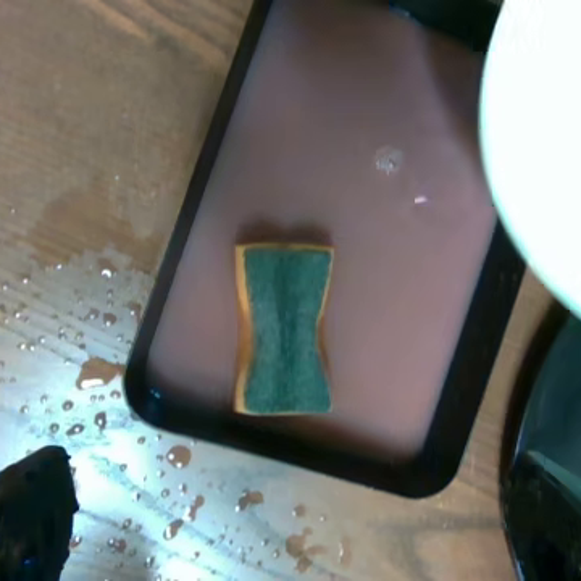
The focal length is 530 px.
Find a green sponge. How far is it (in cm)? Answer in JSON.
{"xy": [284, 328], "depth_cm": 28.0}
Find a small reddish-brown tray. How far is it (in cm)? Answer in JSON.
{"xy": [318, 178], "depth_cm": 30.4}
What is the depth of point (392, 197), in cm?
31.3
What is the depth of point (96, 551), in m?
0.294
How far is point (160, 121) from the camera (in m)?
0.289
